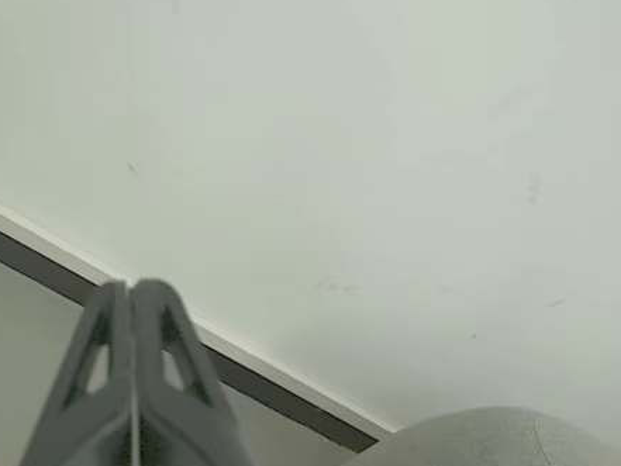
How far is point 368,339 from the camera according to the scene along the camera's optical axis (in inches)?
35.06

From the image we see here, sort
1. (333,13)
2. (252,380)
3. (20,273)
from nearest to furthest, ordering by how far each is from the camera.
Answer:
1. (333,13)
2. (20,273)
3. (252,380)

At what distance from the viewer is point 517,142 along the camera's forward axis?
73.1 cm

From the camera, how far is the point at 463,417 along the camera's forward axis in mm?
666

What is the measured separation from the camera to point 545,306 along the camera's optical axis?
2.914 feet

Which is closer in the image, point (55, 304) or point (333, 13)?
point (333, 13)

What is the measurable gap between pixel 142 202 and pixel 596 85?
1.409 feet

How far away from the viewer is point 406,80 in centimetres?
66.5

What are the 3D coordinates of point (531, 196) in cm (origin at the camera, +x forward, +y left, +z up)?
(77.7, -21.1, 3.8)

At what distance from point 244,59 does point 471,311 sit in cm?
42.2

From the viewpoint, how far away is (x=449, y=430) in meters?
0.660

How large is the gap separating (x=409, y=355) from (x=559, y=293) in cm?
17.9

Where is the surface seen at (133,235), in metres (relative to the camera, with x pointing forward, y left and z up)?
(0.731, 0.188, -0.005)

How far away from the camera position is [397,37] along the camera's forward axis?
2.084 ft

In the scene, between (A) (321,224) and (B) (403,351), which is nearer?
(A) (321,224)

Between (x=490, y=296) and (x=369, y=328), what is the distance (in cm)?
13.6

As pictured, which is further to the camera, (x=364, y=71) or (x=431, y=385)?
(x=431, y=385)

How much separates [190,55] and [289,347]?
1.349ft

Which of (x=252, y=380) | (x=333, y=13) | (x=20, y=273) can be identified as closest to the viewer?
(x=333, y=13)

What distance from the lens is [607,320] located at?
0.917 metres

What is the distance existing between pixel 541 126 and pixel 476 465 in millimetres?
314

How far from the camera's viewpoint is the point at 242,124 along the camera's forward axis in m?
0.664

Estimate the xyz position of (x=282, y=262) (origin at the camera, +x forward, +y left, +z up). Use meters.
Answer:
(0.787, 0.034, -0.033)
